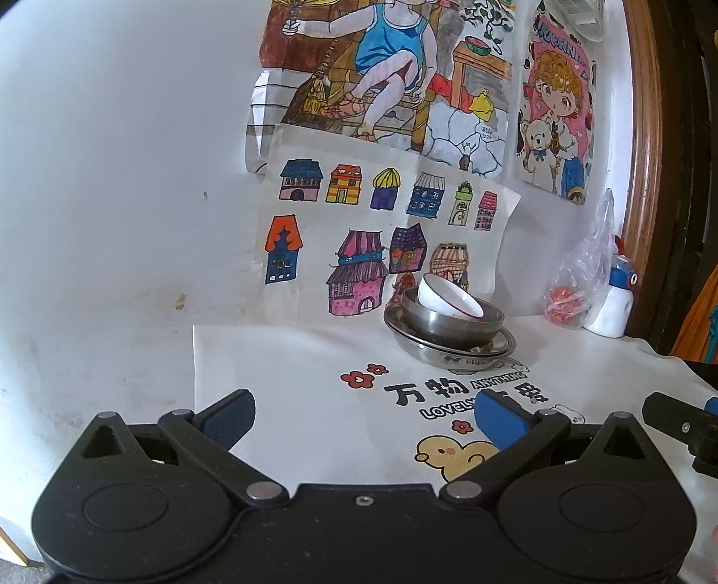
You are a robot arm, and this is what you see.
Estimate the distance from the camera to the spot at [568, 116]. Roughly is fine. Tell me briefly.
I'd estimate 50 cm.
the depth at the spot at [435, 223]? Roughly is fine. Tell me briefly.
It's 46 cm away.
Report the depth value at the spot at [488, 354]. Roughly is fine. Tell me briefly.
Close to 33 cm.
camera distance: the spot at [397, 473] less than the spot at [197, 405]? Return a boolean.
true
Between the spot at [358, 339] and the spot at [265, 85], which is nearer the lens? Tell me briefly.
The closer one is the spot at [265, 85].
